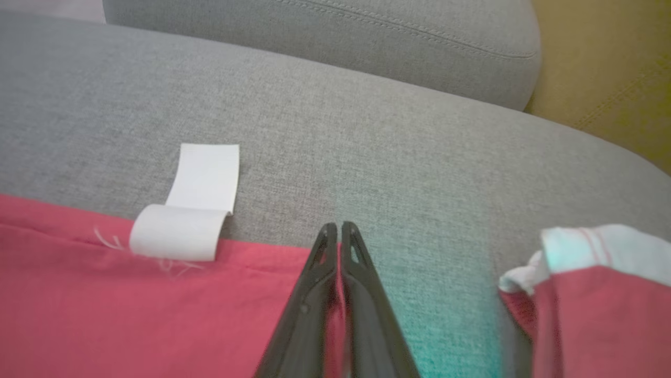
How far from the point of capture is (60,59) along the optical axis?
0.135 m

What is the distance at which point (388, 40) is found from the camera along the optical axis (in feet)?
0.897

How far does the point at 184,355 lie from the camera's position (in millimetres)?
74

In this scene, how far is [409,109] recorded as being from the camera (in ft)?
0.553

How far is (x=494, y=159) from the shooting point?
15.7cm

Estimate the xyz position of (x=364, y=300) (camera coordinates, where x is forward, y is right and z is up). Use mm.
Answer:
(68, 7, -24)

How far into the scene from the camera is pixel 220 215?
9.5 centimetres

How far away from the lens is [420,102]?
0.582 ft

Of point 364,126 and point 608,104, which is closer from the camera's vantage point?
point 364,126

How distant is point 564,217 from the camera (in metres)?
0.145

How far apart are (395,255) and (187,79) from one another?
5.74 inches

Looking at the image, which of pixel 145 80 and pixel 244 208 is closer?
pixel 244 208

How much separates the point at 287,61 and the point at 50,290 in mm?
171

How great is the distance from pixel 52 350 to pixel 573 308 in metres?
0.151

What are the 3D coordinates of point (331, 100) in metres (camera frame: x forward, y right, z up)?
(0.155, -0.003, 0.066)

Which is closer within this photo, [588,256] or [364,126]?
[588,256]
